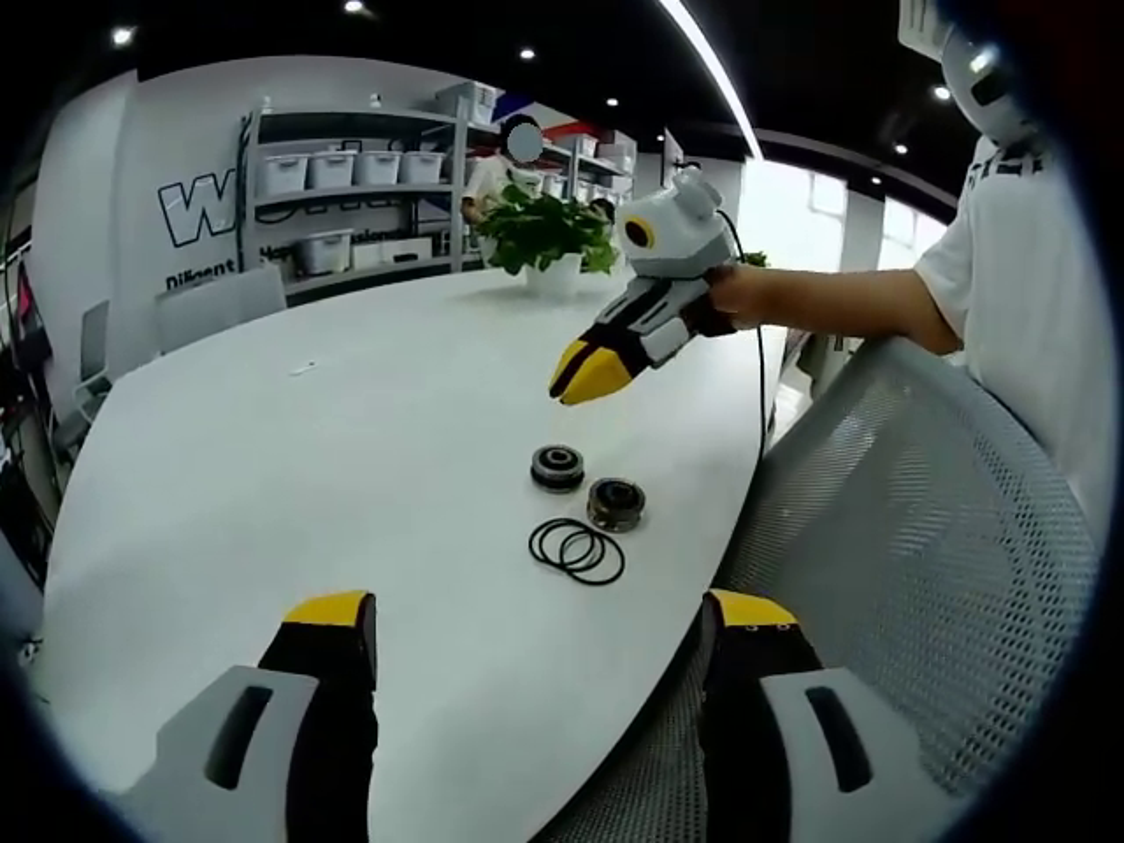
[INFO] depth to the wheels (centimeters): 28.8
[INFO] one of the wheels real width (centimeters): 4.1
